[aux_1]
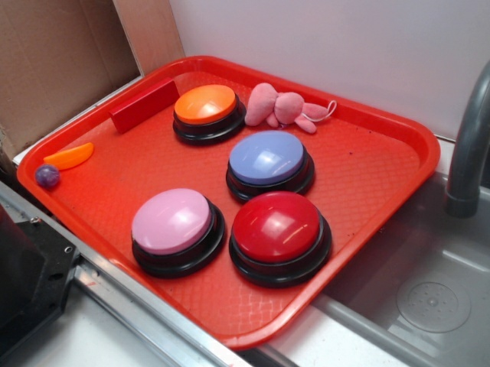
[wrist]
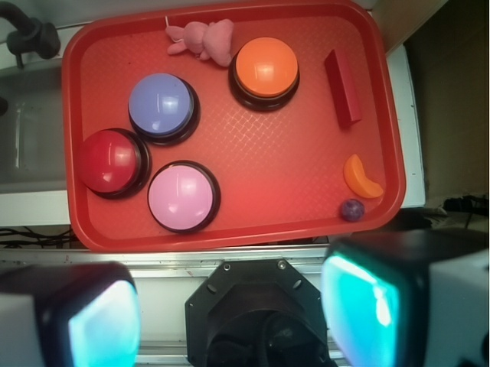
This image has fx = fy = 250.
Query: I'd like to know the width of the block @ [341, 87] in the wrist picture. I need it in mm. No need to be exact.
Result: About 28mm.
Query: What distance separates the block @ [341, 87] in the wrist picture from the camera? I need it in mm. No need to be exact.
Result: About 294mm.
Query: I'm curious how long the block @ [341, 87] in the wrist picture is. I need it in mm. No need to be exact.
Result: About 92mm.
